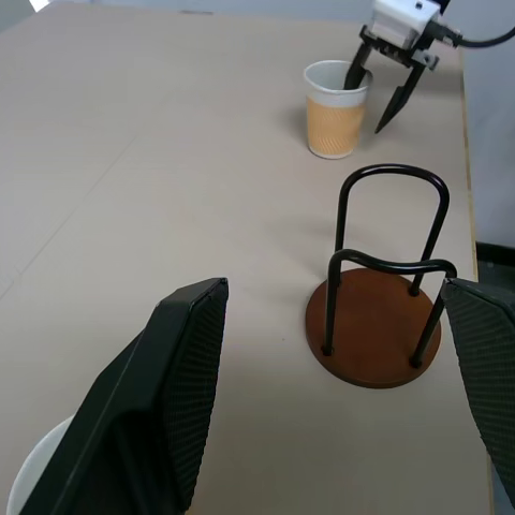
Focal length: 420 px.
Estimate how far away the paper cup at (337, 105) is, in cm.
45.0
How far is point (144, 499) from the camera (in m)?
0.064
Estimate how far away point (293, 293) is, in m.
0.355
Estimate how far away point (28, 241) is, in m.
0.408
